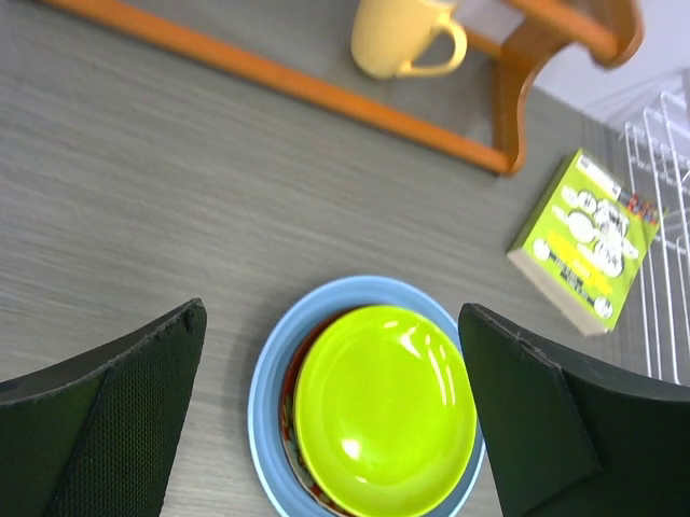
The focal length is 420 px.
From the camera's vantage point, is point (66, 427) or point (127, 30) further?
point (127, 30)

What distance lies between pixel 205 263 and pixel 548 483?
283 mm

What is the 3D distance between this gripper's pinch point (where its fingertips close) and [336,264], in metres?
0.220

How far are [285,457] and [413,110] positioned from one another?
1.193ft

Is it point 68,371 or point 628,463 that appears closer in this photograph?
point 628,463

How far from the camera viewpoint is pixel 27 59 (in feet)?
1.046

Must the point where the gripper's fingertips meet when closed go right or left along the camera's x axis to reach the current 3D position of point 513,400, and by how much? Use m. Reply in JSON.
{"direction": "right", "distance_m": 0.046}

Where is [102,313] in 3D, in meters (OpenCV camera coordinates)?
(-0.166, 0.036, 0.287)

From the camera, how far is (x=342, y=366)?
317mm

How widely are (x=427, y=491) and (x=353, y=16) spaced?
18.62 inches

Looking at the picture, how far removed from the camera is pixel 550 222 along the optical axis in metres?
0.459

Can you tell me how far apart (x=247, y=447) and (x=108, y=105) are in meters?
0.284

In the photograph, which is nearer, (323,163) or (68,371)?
(68,371)

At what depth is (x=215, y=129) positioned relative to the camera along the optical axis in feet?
1.188

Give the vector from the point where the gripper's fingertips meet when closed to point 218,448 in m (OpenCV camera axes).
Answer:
(-0.085, 0.111, 0.140)

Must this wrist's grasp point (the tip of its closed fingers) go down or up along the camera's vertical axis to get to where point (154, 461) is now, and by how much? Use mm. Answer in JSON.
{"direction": "down", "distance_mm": 34}

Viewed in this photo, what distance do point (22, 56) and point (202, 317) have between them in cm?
31.2

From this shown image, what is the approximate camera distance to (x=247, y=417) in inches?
11.90

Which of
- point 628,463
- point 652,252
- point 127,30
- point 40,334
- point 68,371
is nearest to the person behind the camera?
point 628,463

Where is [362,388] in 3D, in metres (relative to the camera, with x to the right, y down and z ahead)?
(0.013, 0.096, 0.320)

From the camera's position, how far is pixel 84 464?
0.256 feet

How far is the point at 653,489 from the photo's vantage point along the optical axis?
0.064 meters

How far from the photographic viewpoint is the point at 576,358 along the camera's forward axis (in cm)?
9.5

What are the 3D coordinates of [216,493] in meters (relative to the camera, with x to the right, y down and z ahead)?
(-0.087, 0.156, 0.280)

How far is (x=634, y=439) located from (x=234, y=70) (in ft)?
1.273

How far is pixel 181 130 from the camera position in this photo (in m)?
0.350

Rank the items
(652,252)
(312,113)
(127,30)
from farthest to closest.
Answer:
1. (652,252)
2. (312,113)
3. (127,30)
